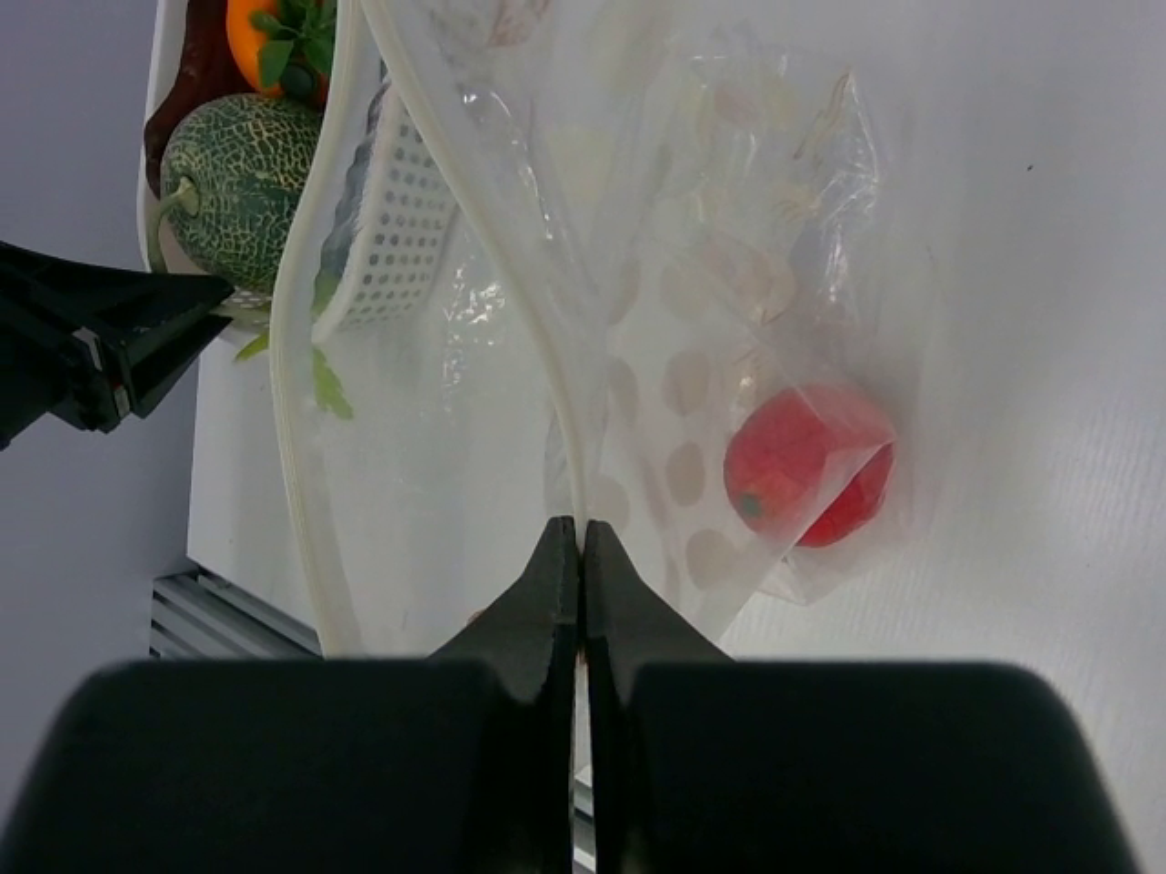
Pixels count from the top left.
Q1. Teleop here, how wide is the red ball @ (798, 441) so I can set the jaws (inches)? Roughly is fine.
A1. 3 in

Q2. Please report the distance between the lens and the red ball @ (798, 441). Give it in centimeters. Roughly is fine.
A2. 32 cm

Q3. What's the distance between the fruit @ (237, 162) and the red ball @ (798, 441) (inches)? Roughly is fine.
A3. 13 in

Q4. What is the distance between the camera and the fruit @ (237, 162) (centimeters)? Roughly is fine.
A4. 39 cm

